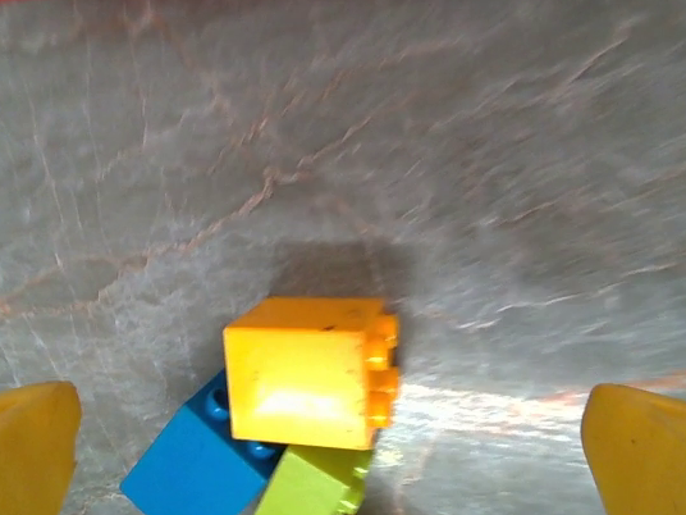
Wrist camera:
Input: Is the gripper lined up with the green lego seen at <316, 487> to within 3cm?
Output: no
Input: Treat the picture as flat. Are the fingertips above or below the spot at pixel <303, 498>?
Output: above
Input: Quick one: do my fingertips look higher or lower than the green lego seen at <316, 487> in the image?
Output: higher
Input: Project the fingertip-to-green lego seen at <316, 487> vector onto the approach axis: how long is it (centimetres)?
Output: around 2cm
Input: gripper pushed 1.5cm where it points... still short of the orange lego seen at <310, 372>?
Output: yes
